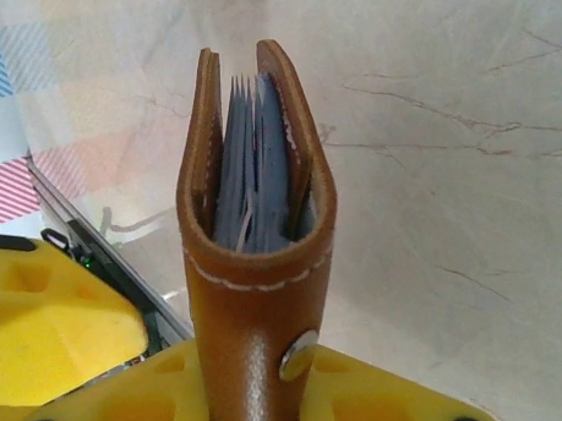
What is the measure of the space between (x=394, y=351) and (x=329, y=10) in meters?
0.105

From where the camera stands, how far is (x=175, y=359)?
0.269 ft

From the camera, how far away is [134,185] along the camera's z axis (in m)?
0.307

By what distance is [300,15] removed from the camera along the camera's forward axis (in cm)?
13.7

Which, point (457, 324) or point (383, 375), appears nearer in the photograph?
point (383, 375)

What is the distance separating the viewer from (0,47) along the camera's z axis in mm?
531

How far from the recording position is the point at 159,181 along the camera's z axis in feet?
0.882

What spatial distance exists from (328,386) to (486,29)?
7.6 cm

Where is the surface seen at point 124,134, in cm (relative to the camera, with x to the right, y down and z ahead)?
(-9.7, -4.7, 29.0)

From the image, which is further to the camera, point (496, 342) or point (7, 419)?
point (496, 342)

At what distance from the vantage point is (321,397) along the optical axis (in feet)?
0.232

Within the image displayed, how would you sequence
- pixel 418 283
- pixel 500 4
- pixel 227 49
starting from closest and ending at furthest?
pixel 500 4 < pixel 418 283 < pixel 227 49

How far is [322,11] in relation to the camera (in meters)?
0.130

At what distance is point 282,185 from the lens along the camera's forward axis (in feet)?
0.228

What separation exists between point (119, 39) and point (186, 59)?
7.4 centimetres

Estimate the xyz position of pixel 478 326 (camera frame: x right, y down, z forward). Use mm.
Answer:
(50, 29, 128)

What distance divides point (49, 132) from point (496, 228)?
46.2 cm

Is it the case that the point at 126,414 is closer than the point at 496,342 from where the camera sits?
Yes

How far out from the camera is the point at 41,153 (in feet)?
1.782

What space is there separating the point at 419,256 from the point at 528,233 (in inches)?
1.28

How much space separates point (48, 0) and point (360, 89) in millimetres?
294

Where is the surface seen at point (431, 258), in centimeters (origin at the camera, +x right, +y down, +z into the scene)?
(4.0, 1.3, 13.2)

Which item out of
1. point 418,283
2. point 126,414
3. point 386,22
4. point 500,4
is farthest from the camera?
point 418,283
